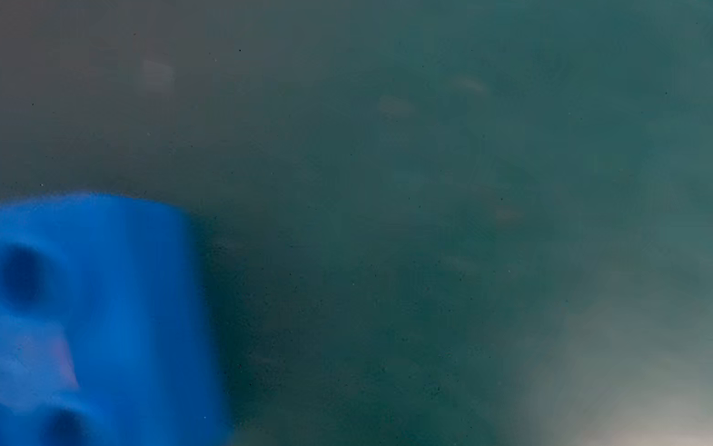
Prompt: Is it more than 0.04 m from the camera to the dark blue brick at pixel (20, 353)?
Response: Yes

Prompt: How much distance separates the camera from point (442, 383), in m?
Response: 0.087

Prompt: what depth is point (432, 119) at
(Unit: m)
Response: 0.087

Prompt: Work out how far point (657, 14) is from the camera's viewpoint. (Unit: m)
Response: 0.082

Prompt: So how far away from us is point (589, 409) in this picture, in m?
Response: 0.083

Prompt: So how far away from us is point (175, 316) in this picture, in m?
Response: 0.084

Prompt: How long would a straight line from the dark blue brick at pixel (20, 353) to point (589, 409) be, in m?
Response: 0.072

